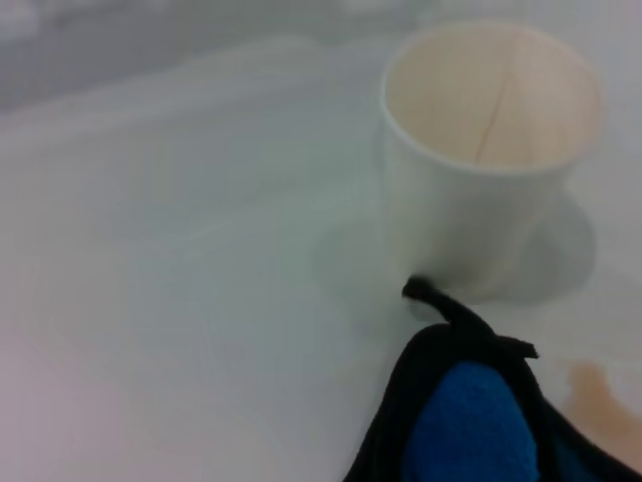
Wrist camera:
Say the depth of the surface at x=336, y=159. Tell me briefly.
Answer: Looking through the camera, the surface at x=336, y=159 is about 27.9 centimeters away.
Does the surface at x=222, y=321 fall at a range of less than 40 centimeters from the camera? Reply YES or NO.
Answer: YES.
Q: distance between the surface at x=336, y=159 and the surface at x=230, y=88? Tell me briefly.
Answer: The estimated distance from the surface at x=230, y=88 to the surface at x=336, y=159 is 7.2 centimeters.
